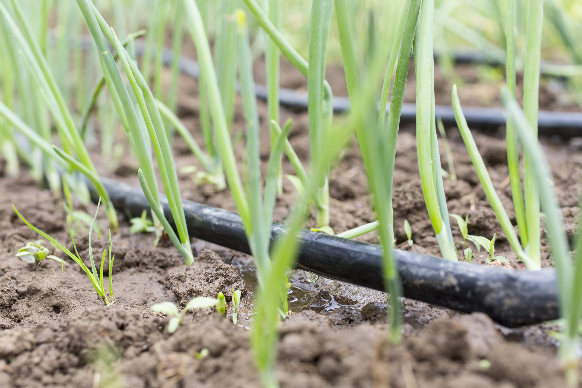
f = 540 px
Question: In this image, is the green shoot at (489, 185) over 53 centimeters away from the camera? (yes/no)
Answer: no

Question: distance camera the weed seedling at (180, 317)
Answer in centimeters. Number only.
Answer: 21

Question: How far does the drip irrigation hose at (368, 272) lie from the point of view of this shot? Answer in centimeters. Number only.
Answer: 22

